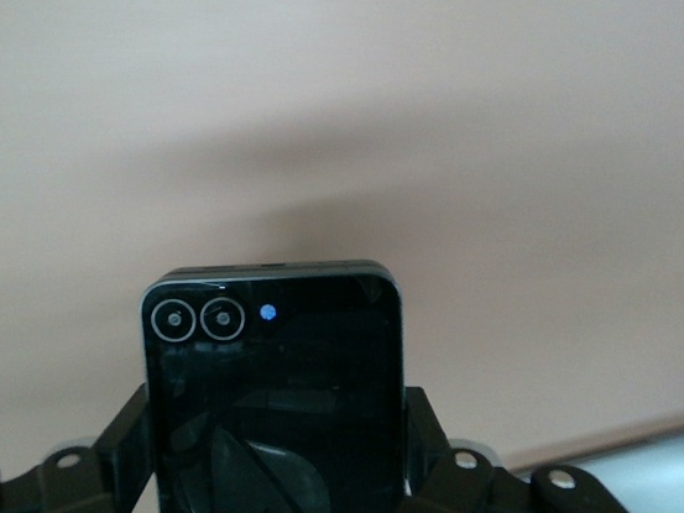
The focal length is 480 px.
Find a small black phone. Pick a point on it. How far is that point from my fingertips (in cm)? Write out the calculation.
Where the fingertips would meet: at (281, 402), depth ≈ 16.4 cm
Small black phone: at (276, 371), depth ≈ 15.0 cm
Ahead = object depth - fingertip depth = 15.0 - 16.4 = -1.4 cm
Right of the fingertips ≈ -0.1 cm
Down from the fingertips ≈ -1.5 cm
Distance = sqrt(ahead^2 + right^2 + down^2) = sqrt((-1.4)^2 + (-0.1)^2 + (-1.5)^2) = 2.1 cm
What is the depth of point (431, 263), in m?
0.322
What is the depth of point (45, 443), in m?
0.338
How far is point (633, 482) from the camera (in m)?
0.407
